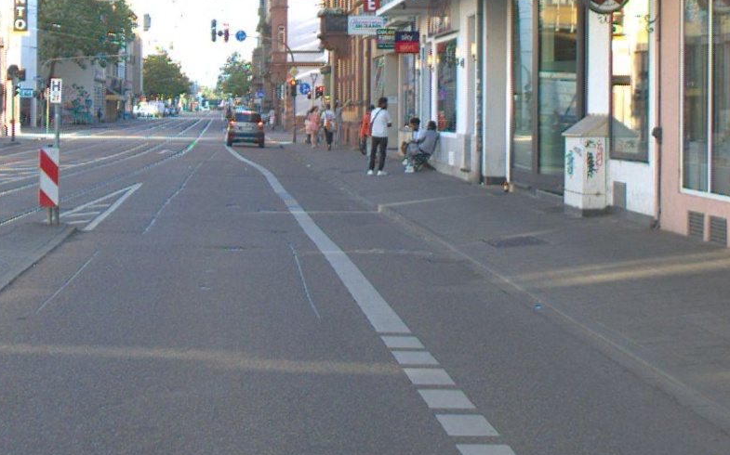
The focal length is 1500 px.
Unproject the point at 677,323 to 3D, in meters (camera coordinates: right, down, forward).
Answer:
(2.24, 0.66, 11.12)

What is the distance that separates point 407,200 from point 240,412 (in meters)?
18.9

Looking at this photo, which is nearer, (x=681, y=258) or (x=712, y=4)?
(x=681, y=258)

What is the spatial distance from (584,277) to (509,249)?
9.41 feet

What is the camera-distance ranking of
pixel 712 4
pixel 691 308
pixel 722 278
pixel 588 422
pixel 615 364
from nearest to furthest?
pixel 588 422, pixel 615 364, pixel 691 308, pixel 722 278, pixel 712 4

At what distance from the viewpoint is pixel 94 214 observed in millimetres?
22641

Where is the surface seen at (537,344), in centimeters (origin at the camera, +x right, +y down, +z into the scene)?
(115, 75, 1032)

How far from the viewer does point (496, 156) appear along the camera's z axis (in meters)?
30.7

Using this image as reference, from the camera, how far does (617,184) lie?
2064 centimetres

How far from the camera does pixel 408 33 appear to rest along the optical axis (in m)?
40.3

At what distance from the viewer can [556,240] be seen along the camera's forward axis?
57.7ft

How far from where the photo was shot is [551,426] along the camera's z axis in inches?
298

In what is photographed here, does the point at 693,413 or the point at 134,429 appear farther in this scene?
the point at 693,413

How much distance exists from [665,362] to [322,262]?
631cm

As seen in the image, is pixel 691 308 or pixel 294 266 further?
pixel 294 266

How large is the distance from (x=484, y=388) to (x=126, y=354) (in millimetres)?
2386

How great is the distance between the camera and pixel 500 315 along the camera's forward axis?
1172cm

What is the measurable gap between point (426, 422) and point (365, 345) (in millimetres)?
2400

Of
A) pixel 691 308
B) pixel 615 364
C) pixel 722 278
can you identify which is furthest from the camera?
pixel 722 278

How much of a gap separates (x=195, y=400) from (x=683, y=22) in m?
10.9

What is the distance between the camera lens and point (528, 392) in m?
8.43

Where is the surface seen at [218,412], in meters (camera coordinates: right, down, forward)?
(-0.75, 0.90, 7.70)

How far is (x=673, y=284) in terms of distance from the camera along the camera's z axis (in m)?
13.1
